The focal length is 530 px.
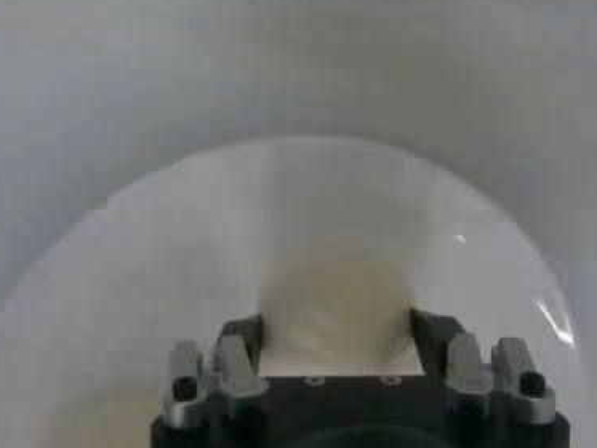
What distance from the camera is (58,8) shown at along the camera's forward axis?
237mm

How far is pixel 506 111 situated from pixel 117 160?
0.210 metres

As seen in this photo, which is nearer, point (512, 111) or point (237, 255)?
point (237, 255)

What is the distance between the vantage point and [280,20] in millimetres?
261

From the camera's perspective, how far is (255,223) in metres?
0.248

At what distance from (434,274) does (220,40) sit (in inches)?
6.31

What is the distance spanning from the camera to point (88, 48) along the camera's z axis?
0.241 meters

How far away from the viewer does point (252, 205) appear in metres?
0.245

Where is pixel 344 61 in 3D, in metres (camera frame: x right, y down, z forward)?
(0.024, -0.084, 0.270)

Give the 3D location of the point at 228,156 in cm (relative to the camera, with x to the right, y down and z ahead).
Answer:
(-3.1, -3.0, 23.0)

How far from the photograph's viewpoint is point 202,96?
9.97 inches

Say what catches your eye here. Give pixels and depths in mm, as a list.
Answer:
- plate (87, 335): 236 mm

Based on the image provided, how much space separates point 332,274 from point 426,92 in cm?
11.2

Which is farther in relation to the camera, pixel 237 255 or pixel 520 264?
pixel 520 264

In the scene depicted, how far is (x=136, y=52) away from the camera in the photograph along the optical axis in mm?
246

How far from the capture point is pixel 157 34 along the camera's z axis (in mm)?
247

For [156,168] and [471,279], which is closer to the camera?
[156,168]
